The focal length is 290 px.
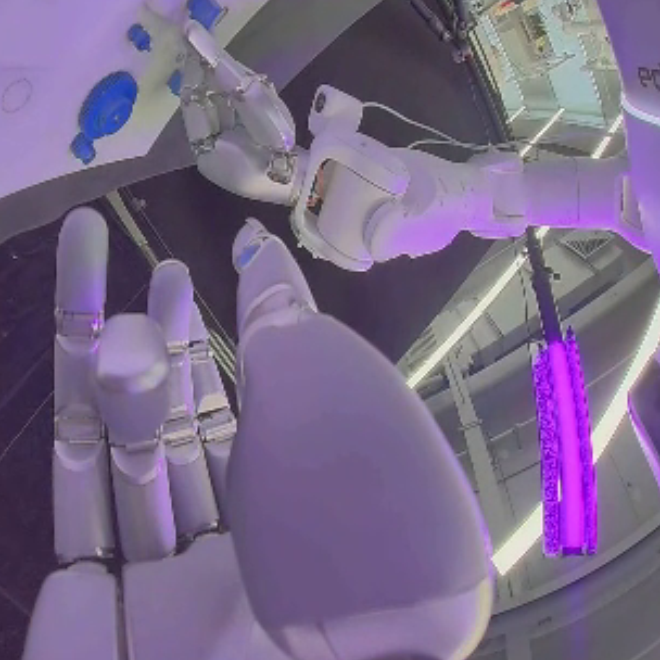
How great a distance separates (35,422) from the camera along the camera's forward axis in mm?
453

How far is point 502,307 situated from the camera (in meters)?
2.829

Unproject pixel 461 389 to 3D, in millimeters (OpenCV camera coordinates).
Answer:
(1264, 435, 2662)

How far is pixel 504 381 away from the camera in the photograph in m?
2.769

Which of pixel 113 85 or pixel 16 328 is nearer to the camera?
pixel 113 85

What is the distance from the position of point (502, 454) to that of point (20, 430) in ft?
10.945

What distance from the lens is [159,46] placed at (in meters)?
0.197

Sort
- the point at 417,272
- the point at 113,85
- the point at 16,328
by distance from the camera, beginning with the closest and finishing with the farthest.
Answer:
1. the point at 113,85
2. the point at 16,328
3. the point at 417,272

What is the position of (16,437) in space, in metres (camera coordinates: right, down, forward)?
(-0.718, 0.195, 0.397)

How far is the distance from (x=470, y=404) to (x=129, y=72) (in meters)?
2.866

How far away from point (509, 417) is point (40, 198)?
10.556 ft

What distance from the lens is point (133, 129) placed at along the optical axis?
27.3cm

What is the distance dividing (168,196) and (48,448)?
72.9 cm

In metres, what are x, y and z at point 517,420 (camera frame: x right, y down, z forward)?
(1.833, 0.650, 2.504)

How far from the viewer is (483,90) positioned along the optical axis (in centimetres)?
65.4

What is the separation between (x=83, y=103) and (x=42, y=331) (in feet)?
2.176

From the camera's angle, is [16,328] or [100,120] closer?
[100,120]

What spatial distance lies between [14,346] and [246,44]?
754mm

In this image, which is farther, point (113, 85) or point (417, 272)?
point (417, 272)

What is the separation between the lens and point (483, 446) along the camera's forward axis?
225.3cm

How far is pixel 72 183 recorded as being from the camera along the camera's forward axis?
0.234 m

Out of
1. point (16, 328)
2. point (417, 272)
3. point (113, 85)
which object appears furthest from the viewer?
point (417, 272)

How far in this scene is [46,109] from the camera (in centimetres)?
12.9
